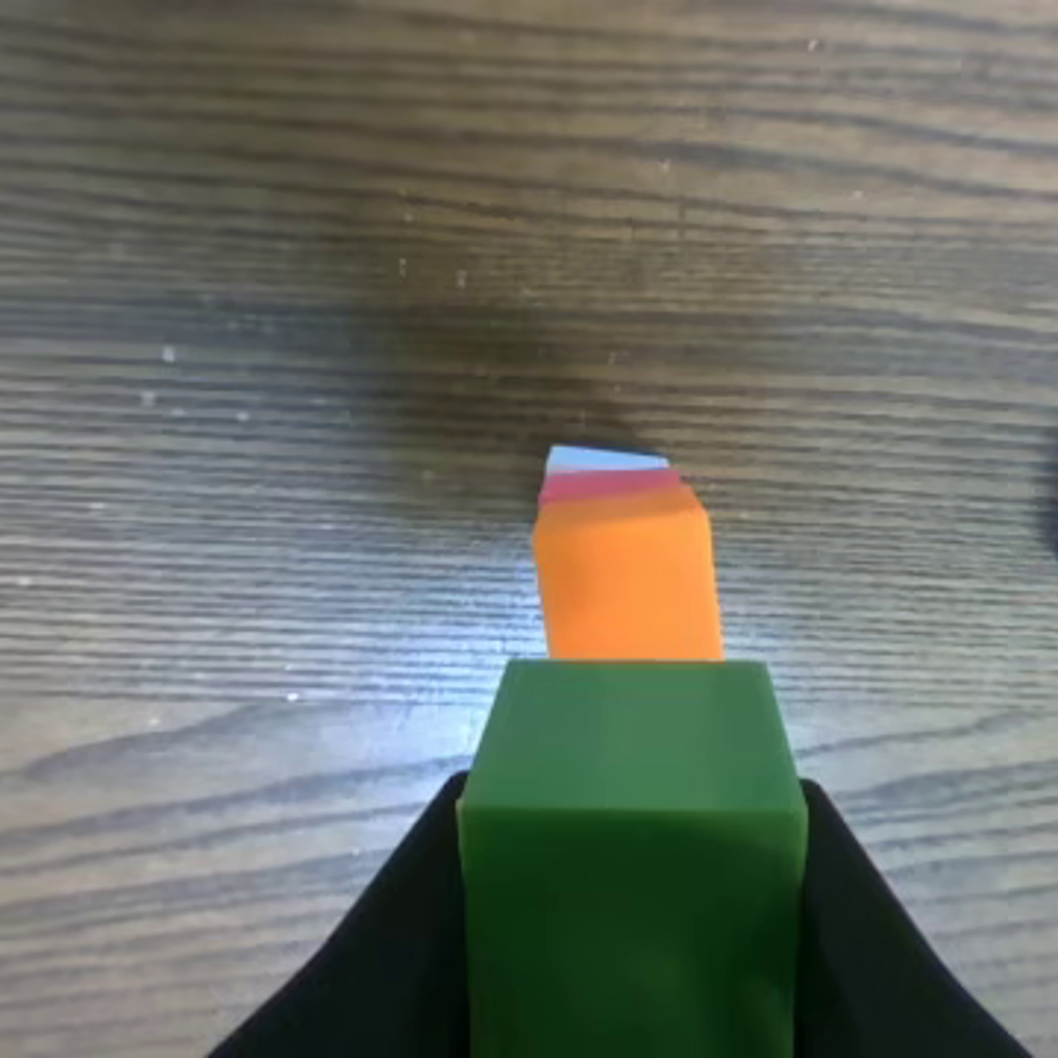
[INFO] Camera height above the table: 21.6 centimeters
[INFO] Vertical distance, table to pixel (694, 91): 0.0 centimeters
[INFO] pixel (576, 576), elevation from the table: 6.6 centimeters
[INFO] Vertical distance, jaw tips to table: 12.5 centimeters
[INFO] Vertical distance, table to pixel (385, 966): 15.9 centimeters
